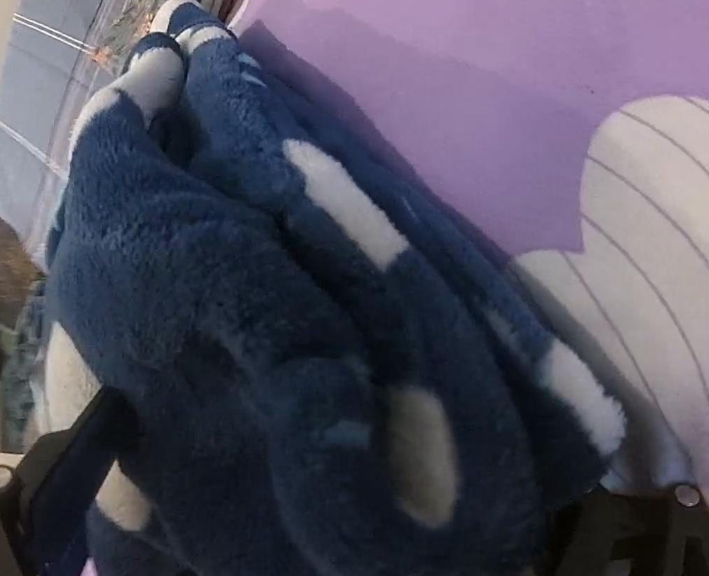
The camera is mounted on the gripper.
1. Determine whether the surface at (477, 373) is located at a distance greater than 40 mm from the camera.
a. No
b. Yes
b. Yes
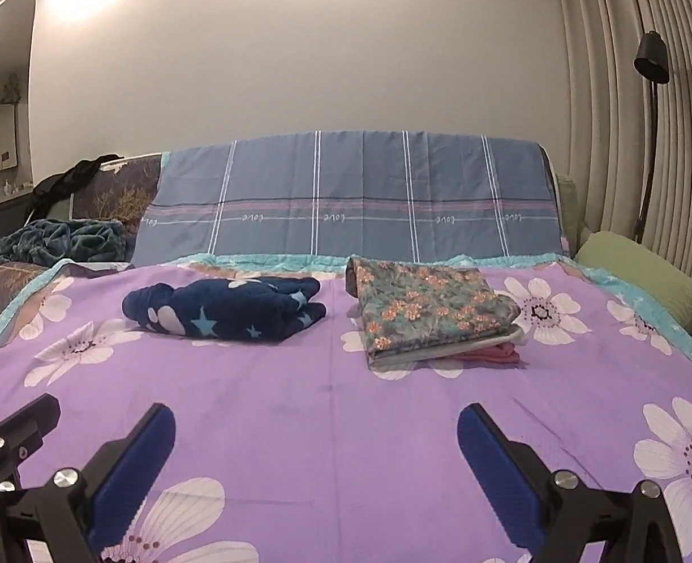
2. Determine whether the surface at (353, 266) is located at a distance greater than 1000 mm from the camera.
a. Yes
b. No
b. No
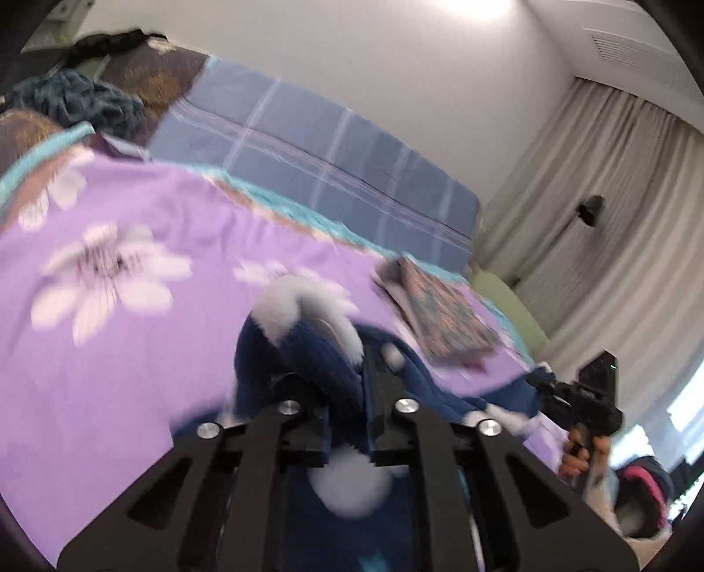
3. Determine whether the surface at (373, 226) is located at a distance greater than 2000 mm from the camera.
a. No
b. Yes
a. No
